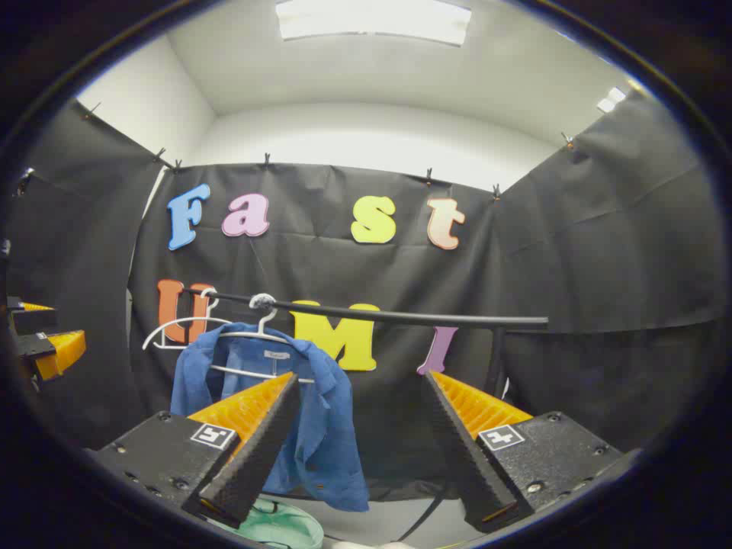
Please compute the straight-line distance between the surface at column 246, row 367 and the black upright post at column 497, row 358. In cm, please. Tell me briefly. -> approx 47 cm
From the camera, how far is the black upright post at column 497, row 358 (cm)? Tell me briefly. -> 26 cm, roughly.
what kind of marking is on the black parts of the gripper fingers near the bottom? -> small black and white square tags
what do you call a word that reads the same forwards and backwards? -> it's called a palindrome.
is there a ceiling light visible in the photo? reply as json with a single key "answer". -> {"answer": "yes"}
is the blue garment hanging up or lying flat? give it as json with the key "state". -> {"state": "hanging up"}
